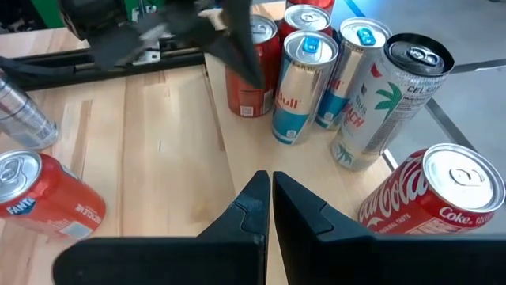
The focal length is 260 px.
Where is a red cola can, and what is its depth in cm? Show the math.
Pixel: (306, 17)
Opposite edges: (279, 25), (330, 18)
Size in the image = sqrt((330 - 279)^2 + (25 - 18)^2) = 51 px
Real size: about 5.9 cm
Depth = focal length * real size / size in the image = 260 * 5.9 / 51 = 30.1 cm
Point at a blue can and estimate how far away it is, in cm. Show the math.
Pixel: (311, 48)
Opposite edges: (278, 84), (324, 91)
Size in the image = sqrt((324 - 278)^2 + (91 - 84)^2) = 47 px
Real size: about 4.7 cm
Depth = focal length * real size / size in the image = 260 * 4.7 / 47 = 26.0 cm
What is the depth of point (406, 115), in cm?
22.4
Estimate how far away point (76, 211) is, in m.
0.27
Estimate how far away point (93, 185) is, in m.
0.35
